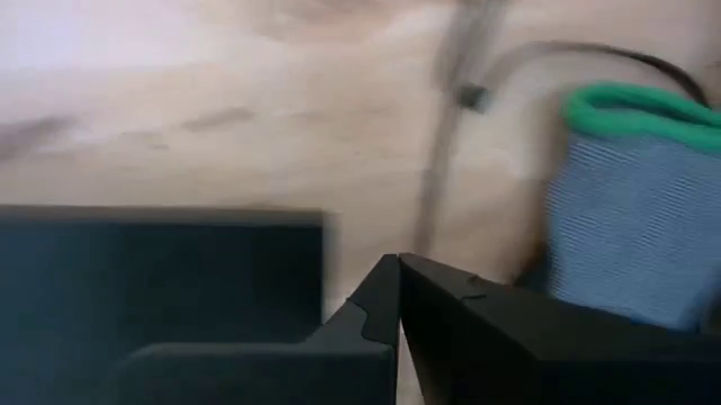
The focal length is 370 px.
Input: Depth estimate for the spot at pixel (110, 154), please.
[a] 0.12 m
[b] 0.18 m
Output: a
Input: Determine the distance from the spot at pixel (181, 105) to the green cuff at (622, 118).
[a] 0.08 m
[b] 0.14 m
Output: b
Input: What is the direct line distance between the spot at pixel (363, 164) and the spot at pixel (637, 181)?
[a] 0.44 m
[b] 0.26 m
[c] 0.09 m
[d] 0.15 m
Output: c
